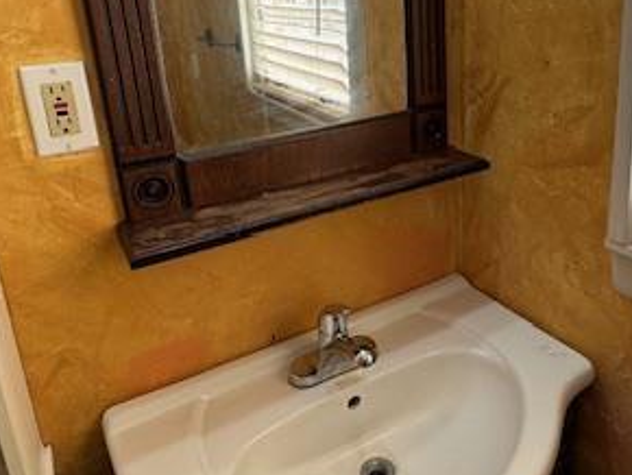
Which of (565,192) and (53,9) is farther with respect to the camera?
(565,192)

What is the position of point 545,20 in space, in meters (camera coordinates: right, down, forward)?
(0.35, -0.33, 0.78)

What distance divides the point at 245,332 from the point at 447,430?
14.6 inches

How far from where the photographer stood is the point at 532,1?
2.60 feet

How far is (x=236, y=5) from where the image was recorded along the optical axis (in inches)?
31.4

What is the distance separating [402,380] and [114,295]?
1.56ft

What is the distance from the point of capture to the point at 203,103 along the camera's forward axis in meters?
0.82

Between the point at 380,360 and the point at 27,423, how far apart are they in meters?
0.51

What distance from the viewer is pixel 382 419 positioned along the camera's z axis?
3.25 ft

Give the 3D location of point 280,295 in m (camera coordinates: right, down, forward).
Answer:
(-0.05, 0.09, 0.99)

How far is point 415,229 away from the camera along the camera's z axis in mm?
1070

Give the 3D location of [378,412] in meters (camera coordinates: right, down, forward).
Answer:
(0.11, 0.28, 0.99)

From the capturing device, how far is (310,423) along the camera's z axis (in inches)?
36.7

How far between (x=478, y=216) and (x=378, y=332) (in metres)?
0.29

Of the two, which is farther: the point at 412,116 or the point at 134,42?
the point at 412,116

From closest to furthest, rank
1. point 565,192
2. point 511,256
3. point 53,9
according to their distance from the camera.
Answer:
point 53,9
point 565,192
point 511,256

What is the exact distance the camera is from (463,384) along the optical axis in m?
0.98

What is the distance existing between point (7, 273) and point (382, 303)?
2.01 ft

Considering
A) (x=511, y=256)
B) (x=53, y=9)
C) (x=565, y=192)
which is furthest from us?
(x=511, y=256)

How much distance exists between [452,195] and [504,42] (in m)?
0.32

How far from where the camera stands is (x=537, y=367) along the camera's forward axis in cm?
91

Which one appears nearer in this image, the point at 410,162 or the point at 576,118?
the point at 576,118

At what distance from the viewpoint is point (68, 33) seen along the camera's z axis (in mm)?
720
